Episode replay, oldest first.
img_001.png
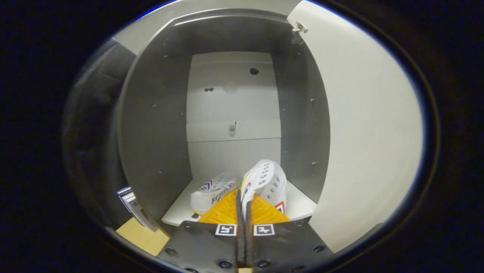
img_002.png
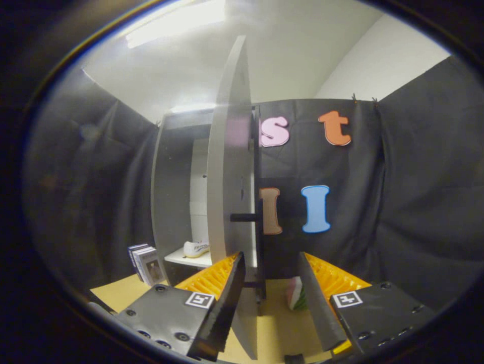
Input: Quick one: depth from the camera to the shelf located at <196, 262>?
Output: Close to 0.518 meters.
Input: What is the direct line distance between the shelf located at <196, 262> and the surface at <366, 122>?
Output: Straight line: 1.209 meters.
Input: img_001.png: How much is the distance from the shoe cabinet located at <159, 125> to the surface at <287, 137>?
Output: My estimate is 0.382 meters.
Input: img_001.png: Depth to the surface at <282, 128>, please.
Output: 0.433 meters, roughly.
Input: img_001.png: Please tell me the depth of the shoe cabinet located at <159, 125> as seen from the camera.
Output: I'd estimate 0.236 meters.
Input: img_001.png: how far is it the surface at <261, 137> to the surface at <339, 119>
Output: Close to 0.310 meters.
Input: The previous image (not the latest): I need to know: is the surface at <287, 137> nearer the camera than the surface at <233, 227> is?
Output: no
